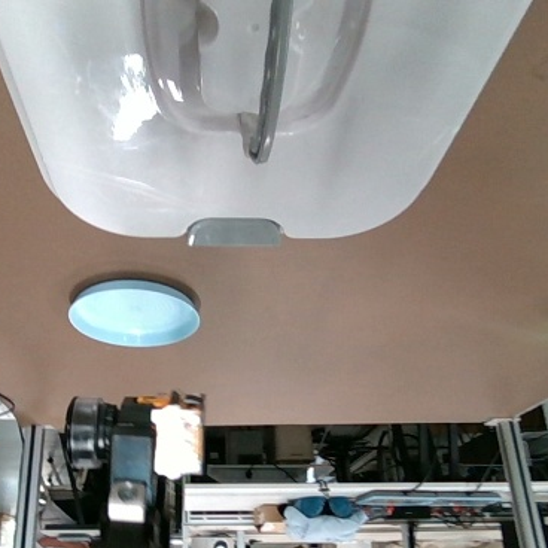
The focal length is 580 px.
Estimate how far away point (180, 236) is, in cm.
39.1
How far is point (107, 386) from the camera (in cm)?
114.0
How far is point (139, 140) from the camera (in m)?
0.313
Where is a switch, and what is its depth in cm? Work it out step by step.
Pixel: (177, 432)
Edge pixels: (155, 443), (203, 440)
Size in pixels = sqrt((203 - 155)^2 + (443 - 440)^2) = 48 px
True size: about 3.0 cm
Depth = focal length * true size / size in pixels = 580 * 3.0 / 48 = 36.2 cm
